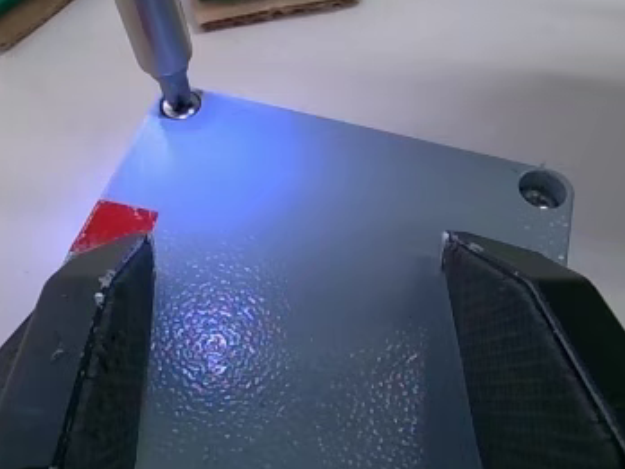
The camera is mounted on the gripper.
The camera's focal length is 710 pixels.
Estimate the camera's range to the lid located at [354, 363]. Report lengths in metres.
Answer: ~0.098 metres
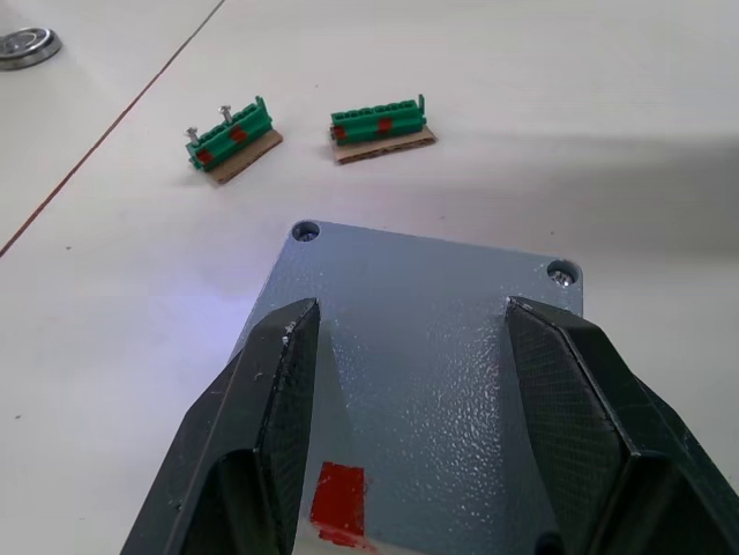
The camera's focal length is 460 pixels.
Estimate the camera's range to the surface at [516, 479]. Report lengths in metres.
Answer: ~0.085 metres
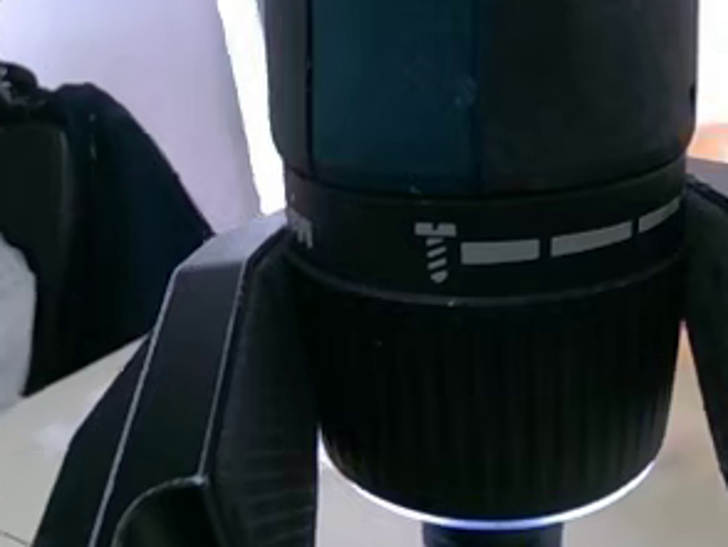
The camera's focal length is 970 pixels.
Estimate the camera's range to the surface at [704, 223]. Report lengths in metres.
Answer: ~0.083 metres
